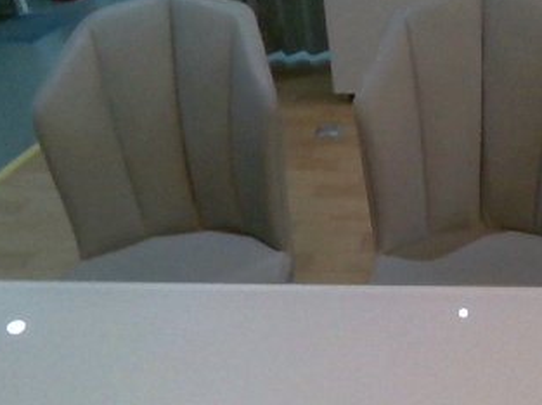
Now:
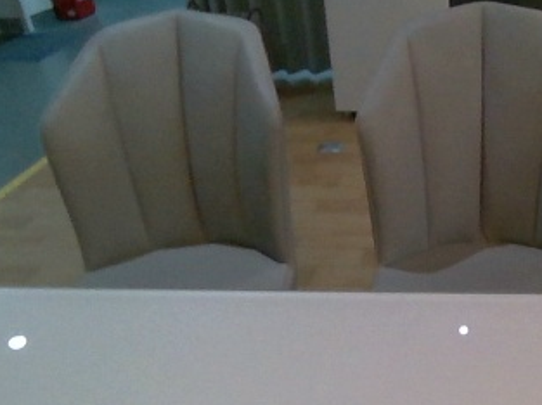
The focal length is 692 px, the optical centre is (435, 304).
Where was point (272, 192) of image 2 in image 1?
[269, 179]
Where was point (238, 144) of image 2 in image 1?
[233, 130]
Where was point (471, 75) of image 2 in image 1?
[471, 59]
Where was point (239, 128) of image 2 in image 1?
[235, 114]
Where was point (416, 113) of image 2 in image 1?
[415, 98]
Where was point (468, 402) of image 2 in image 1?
[468, 397]
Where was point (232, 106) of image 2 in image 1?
[228, 91]
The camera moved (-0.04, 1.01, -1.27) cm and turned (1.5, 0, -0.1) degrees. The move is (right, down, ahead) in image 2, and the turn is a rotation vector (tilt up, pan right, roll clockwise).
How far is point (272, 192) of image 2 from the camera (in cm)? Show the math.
In image 1: (269, 179)
Lens distortion: small
With the camera's turn undone = (269, 179) rotated by (-1.5, 0, 0.1) degrees = (270, 197)
Disparity in y = 197 - 192 = 5 px, too small to triangulate
Estimated depth ~ 116.7 cm
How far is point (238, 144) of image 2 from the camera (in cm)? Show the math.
In image 1: (233, 130)
Lens distortion: small
With the camera's turn undone = (233, 130) rotated by (-1.5, 0, 0.1) degrees = (235, 149)
Disparity in y = 149 - 144 = 5 px, too small to triangulate
Estimated depth ~ 114.4 cm
